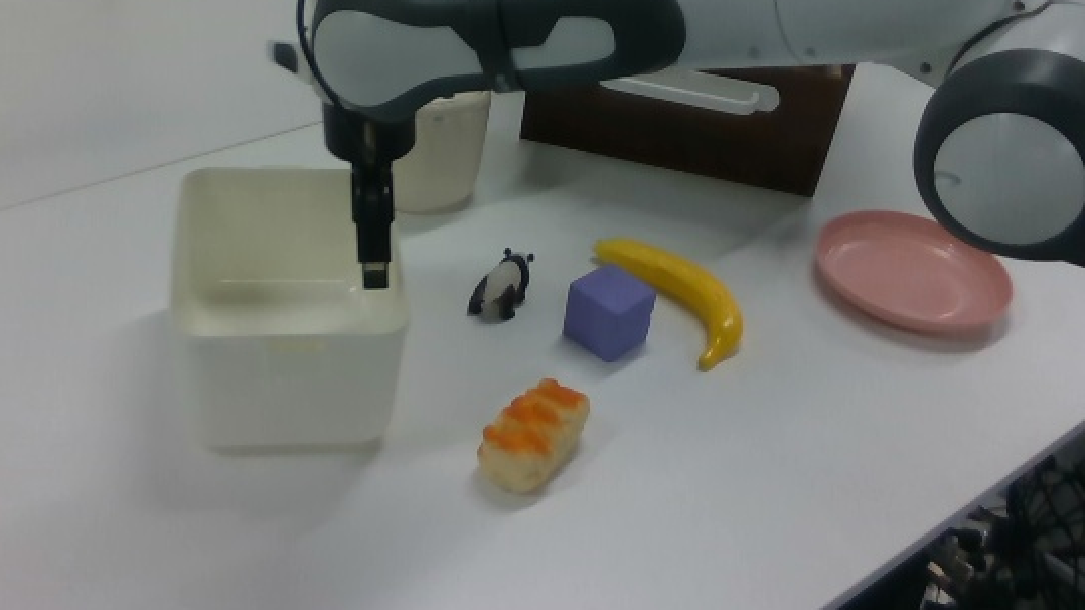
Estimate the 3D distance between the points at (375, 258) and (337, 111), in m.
0.120
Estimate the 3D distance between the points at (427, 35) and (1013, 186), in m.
0.339
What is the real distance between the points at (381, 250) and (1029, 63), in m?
0.524
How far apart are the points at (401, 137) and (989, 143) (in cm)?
48.6
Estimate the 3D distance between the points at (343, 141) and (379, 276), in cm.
12.0
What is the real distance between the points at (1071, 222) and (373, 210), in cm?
51.6
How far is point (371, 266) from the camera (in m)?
0.998
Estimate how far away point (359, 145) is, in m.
0.956
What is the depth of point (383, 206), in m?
0.950
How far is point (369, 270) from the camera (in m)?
1.001
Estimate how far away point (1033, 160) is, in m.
0.559
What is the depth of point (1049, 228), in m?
0.571
